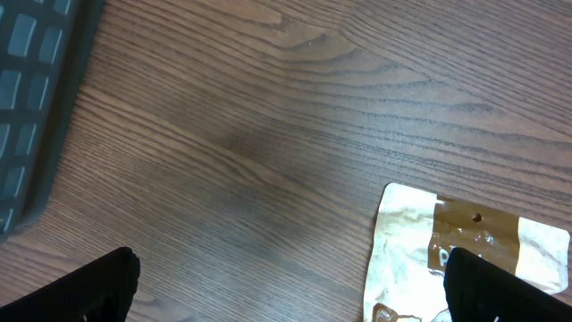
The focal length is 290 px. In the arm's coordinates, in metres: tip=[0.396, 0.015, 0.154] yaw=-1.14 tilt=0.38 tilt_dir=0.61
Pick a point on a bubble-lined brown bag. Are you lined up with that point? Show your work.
Bubble-lined brown bag: at (427, 224)
Going straight down, the gripper lands at: (298, 185)
Offset right in the image ≈ 0.112 m
Offset up in the image ≈ -0.030 m
Image right, in the arm's axes = (cos(yaw), sin(yaw)) = (cos(-1.14), sin(-1.14)) = (0.418, -0.909)
Image up, in the arm's axes = (-sin(yaw), cos(yaw)) = (0.909, 0.418)
Move = offset right × image right + offset up × image up = 0.112 × (0.418, -0.909) + (-0.030) × (0.909, 0.418) = (0.020, -0.114) m
Goal = tip + move = (0.396, 0.015) + (0.020, -0.114) = (0.416, -0.099) m
Distance to move = √(0.020² + (-0.114)²) = 0.116 m
Lined up (within 0.02 m)? 0.116 ≥ 0.02, so no
